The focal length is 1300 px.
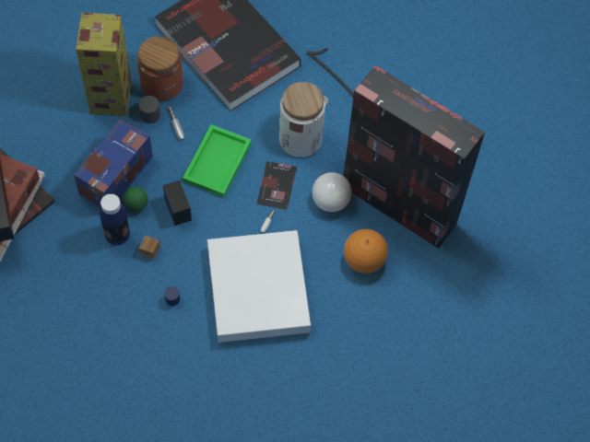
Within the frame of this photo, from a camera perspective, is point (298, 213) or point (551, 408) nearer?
point (551, 408)

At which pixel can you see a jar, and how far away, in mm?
(301, 119), 2153 mm

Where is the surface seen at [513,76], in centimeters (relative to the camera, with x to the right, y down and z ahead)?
(39.5, -26.1, 235.5)

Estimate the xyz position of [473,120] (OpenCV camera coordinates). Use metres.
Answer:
(0.317, -0.179, 2.311)

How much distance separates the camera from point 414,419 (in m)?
2.059

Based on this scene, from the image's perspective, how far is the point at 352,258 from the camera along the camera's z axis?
83.71 inches

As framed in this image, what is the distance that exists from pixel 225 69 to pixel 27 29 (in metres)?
0.379

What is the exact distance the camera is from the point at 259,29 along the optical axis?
2354 mm

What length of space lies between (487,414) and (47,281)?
0.748 m

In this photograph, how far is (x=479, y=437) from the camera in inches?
80.62

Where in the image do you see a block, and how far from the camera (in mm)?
(177,203), 2168 mm

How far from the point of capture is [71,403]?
2.055m

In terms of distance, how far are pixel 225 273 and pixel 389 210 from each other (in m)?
0.301

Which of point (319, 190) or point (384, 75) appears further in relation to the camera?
point (319, 190)

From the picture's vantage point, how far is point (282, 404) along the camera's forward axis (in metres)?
2.064

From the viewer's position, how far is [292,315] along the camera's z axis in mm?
2099

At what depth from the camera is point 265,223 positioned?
7.209ft

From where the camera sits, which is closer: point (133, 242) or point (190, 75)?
point (133, 242)

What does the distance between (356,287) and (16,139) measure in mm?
650
